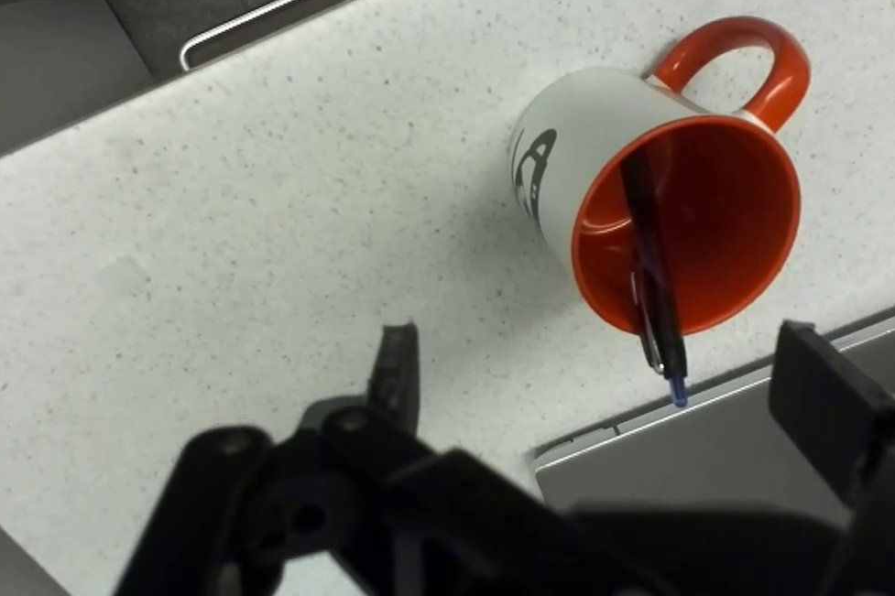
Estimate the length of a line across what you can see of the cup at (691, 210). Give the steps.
True size ≈ 9.7 cm
Endpoints: (643, 79), (730, 315)
Size in pixels = sqrt((730 - 643)^2 + (315 - 79)^2) = 252 px
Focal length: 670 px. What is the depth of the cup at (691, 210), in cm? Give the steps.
Depth = focal length * true size / size in pixels = 670 * 9.7 / 252 = 25.8 cm
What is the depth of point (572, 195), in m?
0.231
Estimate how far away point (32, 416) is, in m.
0.331
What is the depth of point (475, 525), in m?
0.084
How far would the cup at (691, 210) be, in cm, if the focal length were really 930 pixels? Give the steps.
Depth = focal length * true size / size in pixels = 930 * 9.7 / 252 = 35.8 cm
